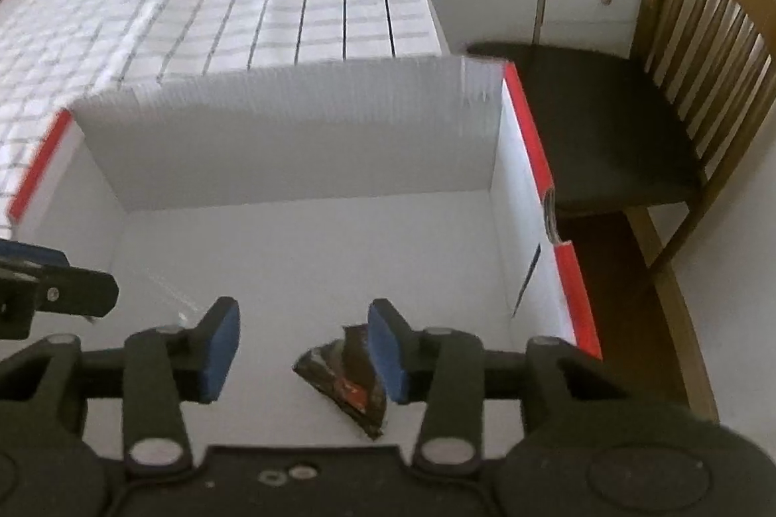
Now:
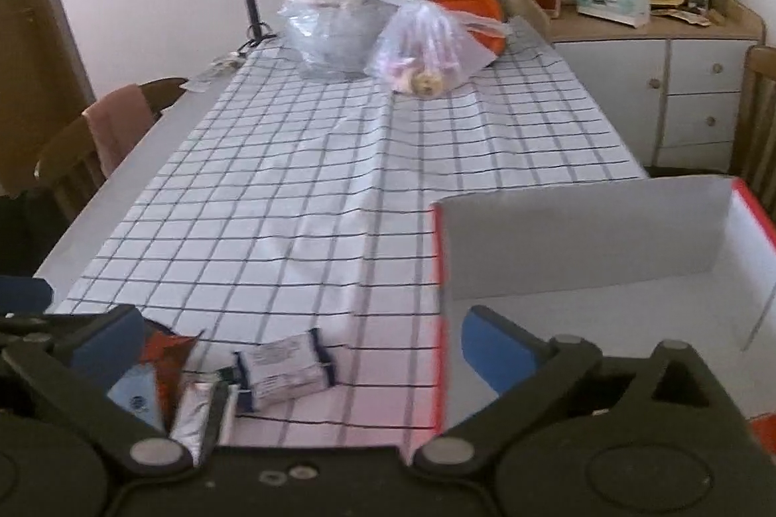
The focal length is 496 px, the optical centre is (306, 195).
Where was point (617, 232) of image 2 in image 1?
[308, 133]
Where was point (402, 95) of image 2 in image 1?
out of view
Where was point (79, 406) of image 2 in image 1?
on the gripper
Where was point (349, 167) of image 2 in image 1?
[107, 55]
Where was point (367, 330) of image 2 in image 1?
hidden
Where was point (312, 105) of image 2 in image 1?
out of view
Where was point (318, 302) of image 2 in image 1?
hidden
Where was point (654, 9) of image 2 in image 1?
out of view
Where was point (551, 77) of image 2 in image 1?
out of view
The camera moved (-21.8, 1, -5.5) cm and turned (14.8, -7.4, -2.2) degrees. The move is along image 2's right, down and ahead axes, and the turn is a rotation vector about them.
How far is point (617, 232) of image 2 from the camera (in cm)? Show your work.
Same point in image 1: (308, 133)
Lens distortion: too large to triangulate
Depth: about 35.2 cm
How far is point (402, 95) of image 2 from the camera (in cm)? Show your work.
Same point in image 1: out of view, so can't triangulate
Depth: about 80.9 cm
